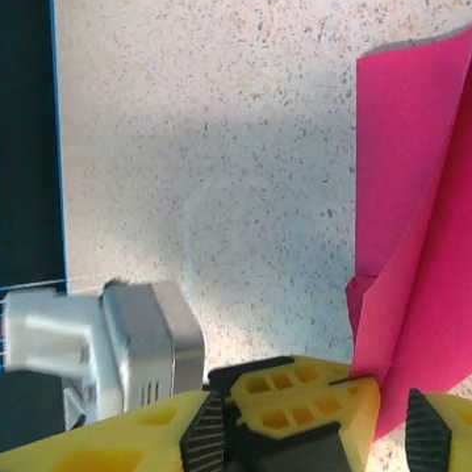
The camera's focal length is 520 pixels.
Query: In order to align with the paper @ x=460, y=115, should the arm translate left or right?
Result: right
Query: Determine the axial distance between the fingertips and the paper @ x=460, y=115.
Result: 5 in
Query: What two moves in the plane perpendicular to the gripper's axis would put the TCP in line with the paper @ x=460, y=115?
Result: right by 2 in, then up by 1 in
